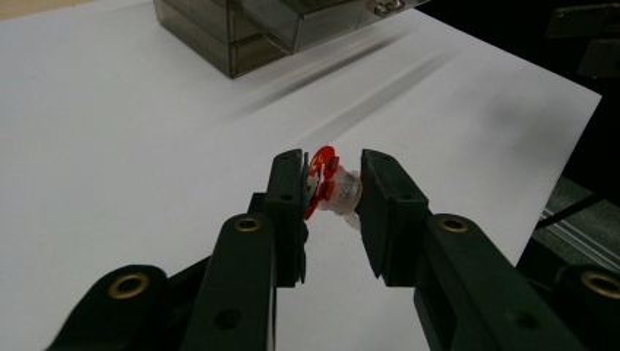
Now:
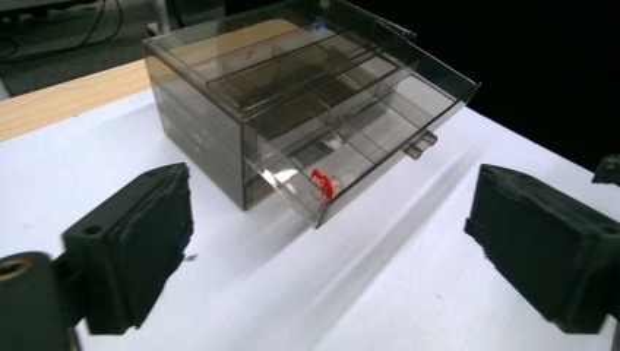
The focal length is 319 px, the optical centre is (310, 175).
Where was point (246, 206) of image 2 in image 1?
[233, 75]
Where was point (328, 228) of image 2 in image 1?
[307, 95]
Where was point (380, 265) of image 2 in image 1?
[354, 122]
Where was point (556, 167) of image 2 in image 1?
[522, 69]
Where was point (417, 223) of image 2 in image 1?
[389, 97]
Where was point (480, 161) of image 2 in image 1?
[451, 61]
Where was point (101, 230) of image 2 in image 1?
on the gripper
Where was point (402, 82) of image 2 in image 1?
out of view
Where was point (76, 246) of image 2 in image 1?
on the gripper
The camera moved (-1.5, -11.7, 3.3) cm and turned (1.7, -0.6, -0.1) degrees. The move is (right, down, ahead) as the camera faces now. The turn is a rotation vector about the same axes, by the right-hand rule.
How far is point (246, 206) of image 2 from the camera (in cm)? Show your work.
In image 1: (233, 75)
Lens distortion: small
With the camera's turn undone = (233, 75) rotated by (-1.7, 0.6, 0.1) degrees = (237, 85)
Shift in y = 85 − 206 = -121 px
Pixels from centre = 85 − 175 = -90 px
Depth = (focal length × move down − pixels from centre × move ahead) ÷ shift = (319 × (-11.7) − (-90) × 3.3) ÷ (-121) = (-3732.3 − (-297)) ÷ (-121) = -3435.3 ÷ (-121) = 28.4 cm
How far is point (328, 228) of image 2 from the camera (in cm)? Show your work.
In image 1: (307, 95)
Lens distortion: small
With the camera's turn undone = (307, 95) rotated by (-1.7, 0.6, 0.1) degrees = (310, 105)
Shift in y = 105 − 228 = -123 px
Pixels from centre = 105 − 175 = -70 px
Depth = (focal length × move down − pixels from centre × move ahead) ÷ shift = (319 × (-11.7) − (-70) × 3.3) ÷ (-123) = (-3732.3 − (-231)) ÷ (-123) = -3501.3 ÷ (-123) = 28.5 cm
